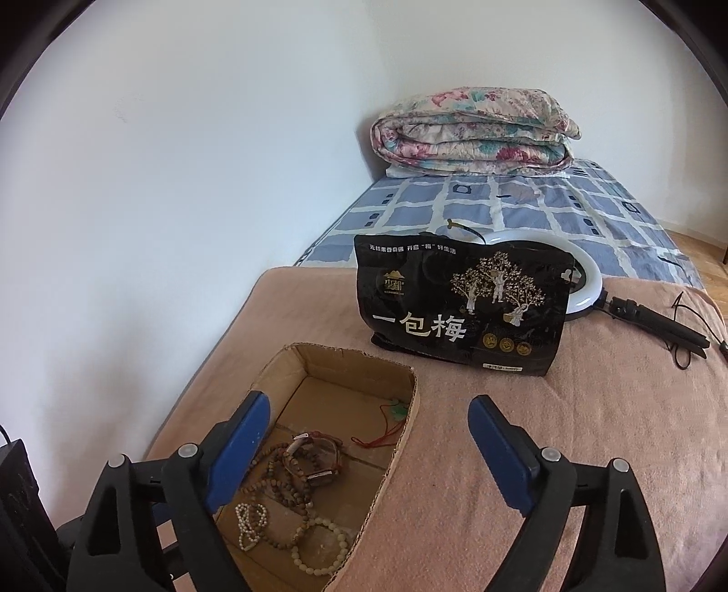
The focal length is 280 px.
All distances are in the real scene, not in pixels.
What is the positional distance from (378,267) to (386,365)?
0.109 meters

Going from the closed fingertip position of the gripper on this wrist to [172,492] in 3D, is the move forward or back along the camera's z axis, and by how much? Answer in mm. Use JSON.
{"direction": "back", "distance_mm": 80}

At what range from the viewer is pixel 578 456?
0.195 metres

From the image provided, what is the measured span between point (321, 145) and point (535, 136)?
2.266 ft

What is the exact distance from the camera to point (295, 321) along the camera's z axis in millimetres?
457

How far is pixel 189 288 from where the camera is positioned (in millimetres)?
409

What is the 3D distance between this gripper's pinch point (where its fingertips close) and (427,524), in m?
0.178

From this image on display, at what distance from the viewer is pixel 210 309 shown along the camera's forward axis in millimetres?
456

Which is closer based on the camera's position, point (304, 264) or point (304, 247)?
point (304, 264)

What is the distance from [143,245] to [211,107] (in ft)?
0.952

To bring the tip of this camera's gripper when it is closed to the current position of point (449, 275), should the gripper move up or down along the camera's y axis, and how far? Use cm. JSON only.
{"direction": "up", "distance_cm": 7.8}

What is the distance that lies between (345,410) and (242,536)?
19.4 centimetres

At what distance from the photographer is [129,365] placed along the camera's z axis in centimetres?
31.0

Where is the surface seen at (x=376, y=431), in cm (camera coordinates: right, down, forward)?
(1.2, 12.3, 28.2)

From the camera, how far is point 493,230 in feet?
1.783

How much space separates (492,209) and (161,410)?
32.93 inches

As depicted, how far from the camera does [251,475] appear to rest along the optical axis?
0.267 meters

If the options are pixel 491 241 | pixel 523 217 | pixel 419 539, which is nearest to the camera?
pixel 419 539

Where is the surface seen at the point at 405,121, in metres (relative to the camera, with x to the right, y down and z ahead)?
(0.134, -0.654, 0.771)

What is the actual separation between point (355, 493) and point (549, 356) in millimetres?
242

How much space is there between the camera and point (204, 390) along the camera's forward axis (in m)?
0.386

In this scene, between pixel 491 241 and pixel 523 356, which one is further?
pixel 491 241

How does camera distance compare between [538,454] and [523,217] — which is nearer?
[538,454]

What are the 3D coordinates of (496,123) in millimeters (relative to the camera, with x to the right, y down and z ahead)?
(430, -631, 685)

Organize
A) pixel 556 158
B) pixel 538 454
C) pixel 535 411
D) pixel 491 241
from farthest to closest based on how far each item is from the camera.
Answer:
1. pixel 556 158
2. pixel 491 241
3. pixel 535 411
4. pixel 538 454

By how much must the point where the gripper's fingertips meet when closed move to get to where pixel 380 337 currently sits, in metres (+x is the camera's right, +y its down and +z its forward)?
(0.019, -0.007, 0.249)

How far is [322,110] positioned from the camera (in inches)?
25.93
